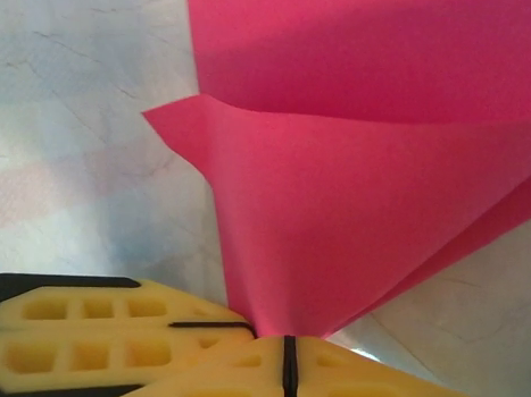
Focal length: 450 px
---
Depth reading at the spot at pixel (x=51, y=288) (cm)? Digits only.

12.1

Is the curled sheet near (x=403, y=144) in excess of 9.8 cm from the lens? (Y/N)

N.

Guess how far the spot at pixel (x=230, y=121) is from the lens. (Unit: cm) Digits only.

10.0

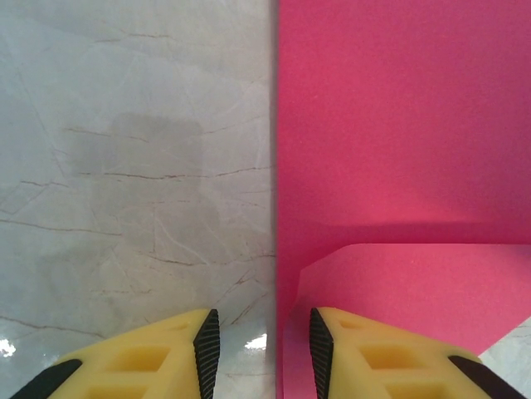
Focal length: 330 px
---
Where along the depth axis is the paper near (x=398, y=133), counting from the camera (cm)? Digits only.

10.0

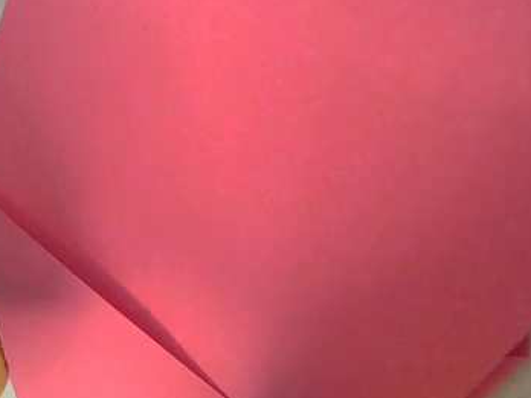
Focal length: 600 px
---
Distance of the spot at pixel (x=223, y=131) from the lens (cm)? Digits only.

8.5

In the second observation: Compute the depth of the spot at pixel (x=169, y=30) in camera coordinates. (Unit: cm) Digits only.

8.1

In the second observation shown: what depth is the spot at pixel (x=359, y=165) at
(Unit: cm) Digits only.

9.9

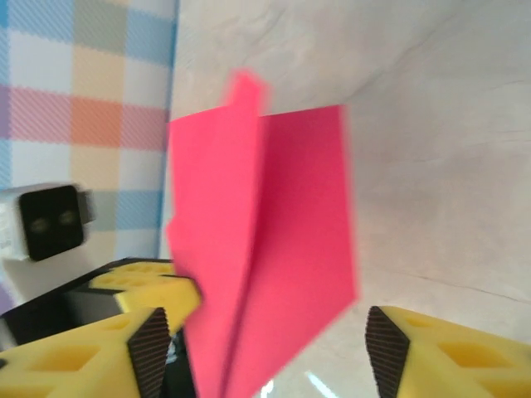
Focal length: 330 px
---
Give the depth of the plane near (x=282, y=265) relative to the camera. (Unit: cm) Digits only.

15.6

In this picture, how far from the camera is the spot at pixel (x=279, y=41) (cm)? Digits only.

34.8

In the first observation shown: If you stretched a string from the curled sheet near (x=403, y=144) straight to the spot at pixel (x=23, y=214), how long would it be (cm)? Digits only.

23.1

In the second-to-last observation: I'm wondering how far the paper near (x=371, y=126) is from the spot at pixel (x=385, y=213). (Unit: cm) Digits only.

1.1

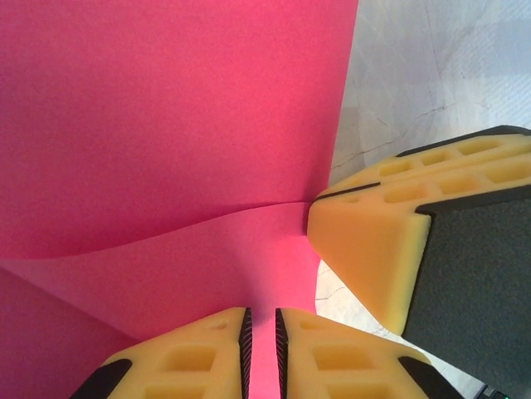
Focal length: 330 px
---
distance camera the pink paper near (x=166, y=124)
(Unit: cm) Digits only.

7.1

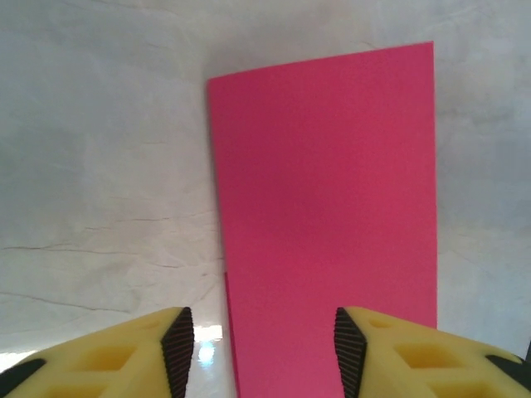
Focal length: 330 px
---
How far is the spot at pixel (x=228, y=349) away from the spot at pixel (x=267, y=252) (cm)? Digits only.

6.0

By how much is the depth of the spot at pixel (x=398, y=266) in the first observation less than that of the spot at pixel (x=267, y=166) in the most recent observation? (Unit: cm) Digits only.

7.8

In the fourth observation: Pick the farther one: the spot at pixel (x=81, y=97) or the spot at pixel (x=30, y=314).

spot at pixel (x=81, y=97)

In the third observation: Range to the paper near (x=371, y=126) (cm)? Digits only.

7.3

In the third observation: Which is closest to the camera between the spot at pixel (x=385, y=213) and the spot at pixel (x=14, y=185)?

spot at pixel (x=385, y=213)

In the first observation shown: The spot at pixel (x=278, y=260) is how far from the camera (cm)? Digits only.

10.1

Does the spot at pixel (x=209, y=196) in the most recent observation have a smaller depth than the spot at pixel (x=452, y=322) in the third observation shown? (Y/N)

N.

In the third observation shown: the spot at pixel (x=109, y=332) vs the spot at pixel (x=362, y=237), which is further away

spot at pixel (x=109, y=332)

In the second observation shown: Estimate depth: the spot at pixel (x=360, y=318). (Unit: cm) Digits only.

7.9

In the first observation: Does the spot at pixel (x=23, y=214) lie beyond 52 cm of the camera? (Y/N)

N.

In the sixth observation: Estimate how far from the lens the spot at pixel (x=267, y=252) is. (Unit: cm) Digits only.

16.9

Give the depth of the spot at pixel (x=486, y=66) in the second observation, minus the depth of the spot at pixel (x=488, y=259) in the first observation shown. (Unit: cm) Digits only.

3.1

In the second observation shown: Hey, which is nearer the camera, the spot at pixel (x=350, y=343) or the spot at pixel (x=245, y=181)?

spot at pixel (x=350, y=343)

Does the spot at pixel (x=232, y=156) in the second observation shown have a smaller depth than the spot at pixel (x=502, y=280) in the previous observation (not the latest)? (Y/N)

N.

